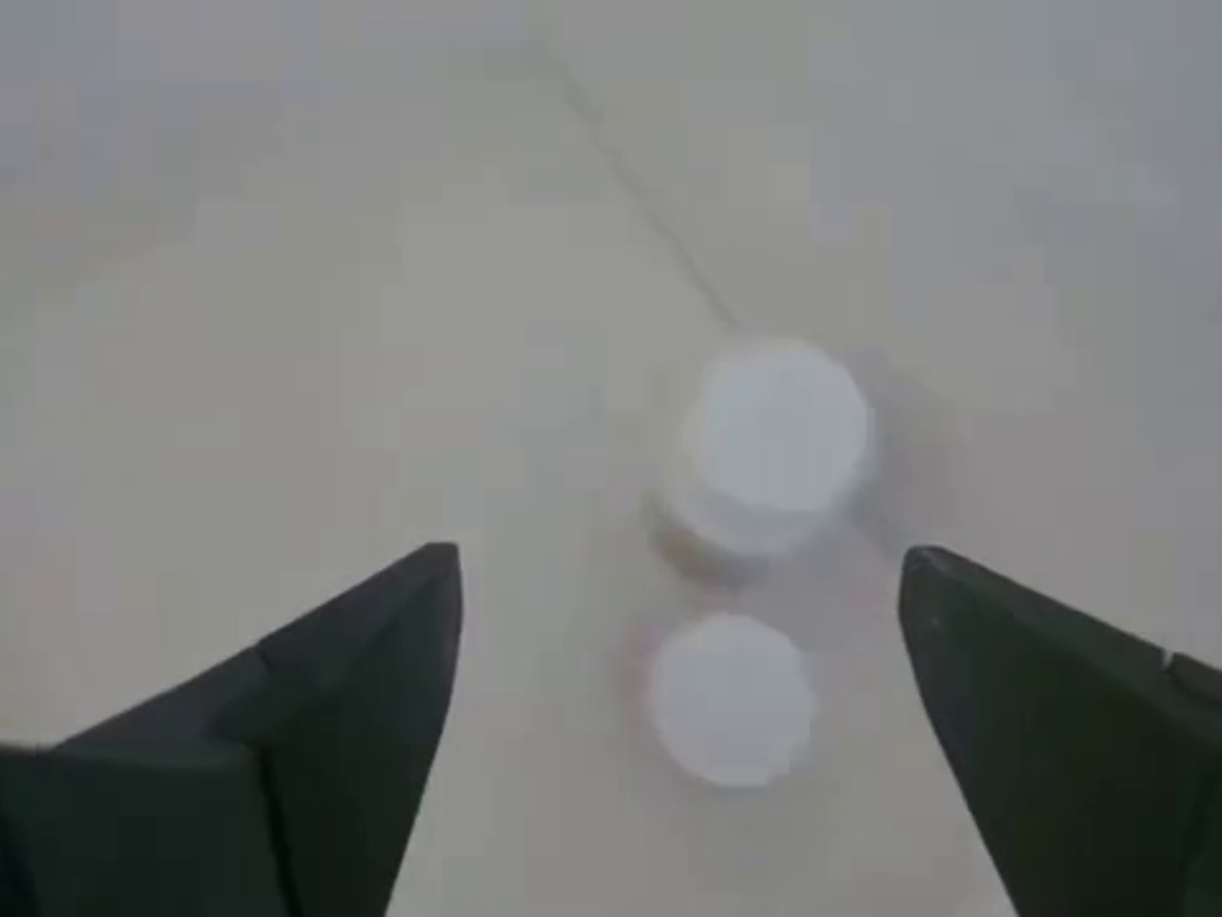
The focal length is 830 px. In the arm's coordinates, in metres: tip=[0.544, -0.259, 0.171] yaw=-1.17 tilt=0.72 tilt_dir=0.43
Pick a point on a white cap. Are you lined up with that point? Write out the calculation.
White cap: pixel (734, 701)
Going straight down, the gripper lands at: (660, 671)
Error right in the picture ≈ 0.017 m
Error up in the picture ≈ -0.007 m
Picture right, in the arm's axes = (cos(yaw), sin(yaw)) = (cos(-1.17), sin(-1.17)) = (0.390, -0.921)
Picture up, in the arm's axes = (-sin(yaw), cos(yaw)) = (0.921, 0.390)
Move = error right * picture right + error up * picture up = 0.017 * (0.390, -0.921) + (-0.007) * (0.921, 0.390) = (0.000, -0.018) m
New position = tip + move = (0.544, -0.259) + (0.000, -0.018) = (0.544, -0.277) m
Length of the move = sqrt(0.000^2 + (-0.018)^2) = 0.018 m
Lined up (within 0.02 m)? 0.018 < 0.02, so yes
